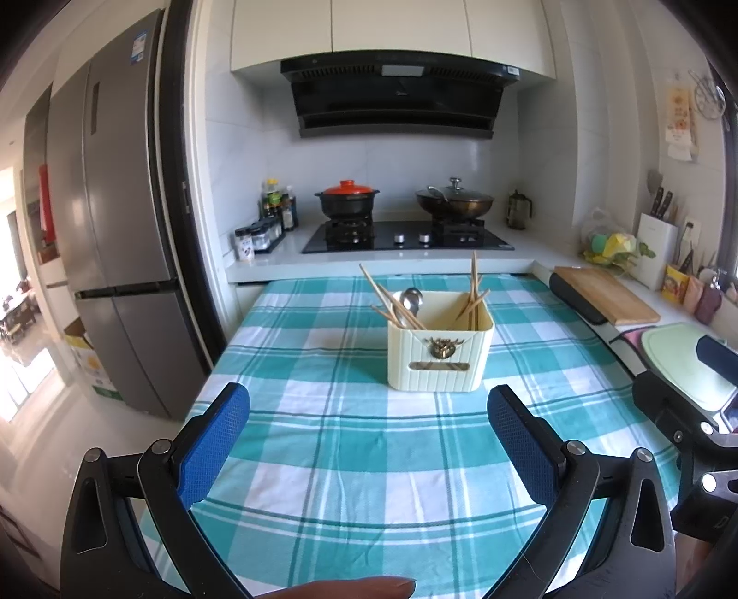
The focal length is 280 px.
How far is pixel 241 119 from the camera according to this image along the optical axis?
0.860 metres

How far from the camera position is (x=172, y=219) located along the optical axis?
694 millimetres

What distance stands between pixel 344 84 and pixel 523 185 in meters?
0.954

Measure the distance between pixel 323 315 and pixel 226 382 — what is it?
0.945ft

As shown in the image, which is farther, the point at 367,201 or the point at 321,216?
the point at 321,216

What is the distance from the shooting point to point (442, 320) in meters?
0.506

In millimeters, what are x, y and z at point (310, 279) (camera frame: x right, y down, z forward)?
(-173, -78, 866)

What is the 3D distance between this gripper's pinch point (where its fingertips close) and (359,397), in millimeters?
342

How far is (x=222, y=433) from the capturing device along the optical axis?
8.6 centimetres

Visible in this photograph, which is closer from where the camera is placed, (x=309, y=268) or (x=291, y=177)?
(x=309, y=268)

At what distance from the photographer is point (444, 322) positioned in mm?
505

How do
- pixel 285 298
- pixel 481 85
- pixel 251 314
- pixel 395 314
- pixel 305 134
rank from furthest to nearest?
pixel 305 134, pixel 481 85, pixel 285 298, pixel 251 314, pixel 395 314

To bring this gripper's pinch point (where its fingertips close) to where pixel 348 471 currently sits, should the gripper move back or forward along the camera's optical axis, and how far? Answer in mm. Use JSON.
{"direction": "forward", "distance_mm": 200}

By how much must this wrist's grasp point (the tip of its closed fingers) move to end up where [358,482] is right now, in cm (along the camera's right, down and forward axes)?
(-1.0, 19.2, 18.5)

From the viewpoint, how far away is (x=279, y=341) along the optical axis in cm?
59.7

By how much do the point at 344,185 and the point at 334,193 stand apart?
66 millimetres

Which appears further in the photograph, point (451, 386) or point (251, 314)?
point (251, 314)

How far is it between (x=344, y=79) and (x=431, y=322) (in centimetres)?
101.8

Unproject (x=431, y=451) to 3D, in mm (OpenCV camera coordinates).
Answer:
(89, 203, 351)

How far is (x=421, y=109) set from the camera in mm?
974

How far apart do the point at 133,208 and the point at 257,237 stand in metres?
0.485

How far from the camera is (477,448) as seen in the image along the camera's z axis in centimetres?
34.6

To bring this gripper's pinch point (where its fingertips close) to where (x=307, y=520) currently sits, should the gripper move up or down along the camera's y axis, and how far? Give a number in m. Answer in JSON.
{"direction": "down", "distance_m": 0.222}

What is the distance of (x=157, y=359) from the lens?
97.3 cm

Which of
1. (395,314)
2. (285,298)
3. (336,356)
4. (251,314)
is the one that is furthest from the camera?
(285,298)

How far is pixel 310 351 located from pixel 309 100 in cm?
100.8

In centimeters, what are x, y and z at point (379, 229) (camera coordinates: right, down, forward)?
(5.5, -32.2, 117.7)
